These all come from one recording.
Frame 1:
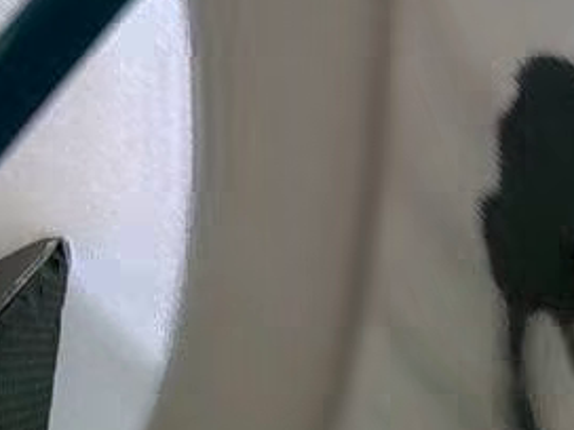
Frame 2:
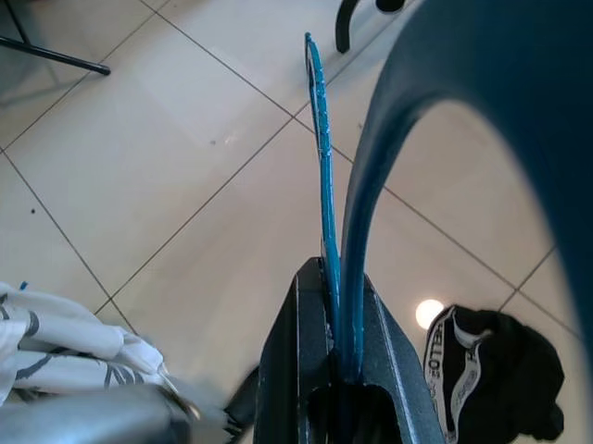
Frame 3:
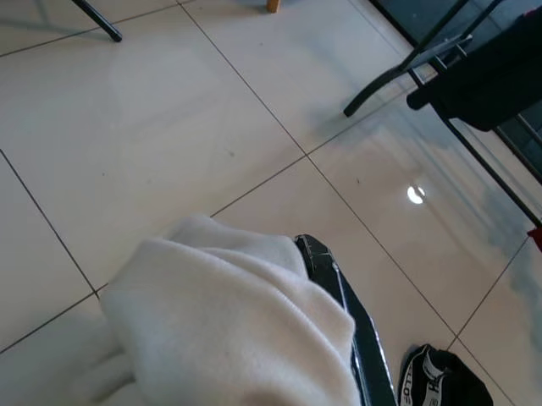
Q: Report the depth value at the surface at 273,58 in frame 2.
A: Around 0.926 m
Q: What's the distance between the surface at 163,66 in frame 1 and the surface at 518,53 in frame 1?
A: Around 0.045 m
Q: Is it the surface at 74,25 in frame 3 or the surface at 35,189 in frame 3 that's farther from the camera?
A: The surface at 74,25 in frame 3
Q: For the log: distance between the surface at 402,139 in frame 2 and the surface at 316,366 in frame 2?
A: Around 0.042 m
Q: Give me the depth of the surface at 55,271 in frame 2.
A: Around 0.865 m
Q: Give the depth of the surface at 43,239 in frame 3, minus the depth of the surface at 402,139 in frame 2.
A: 0.596 m
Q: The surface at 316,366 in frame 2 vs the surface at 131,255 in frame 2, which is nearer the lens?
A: The surface at 316,366 in frame 2
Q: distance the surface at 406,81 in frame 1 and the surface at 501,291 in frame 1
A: Around 0.030 m
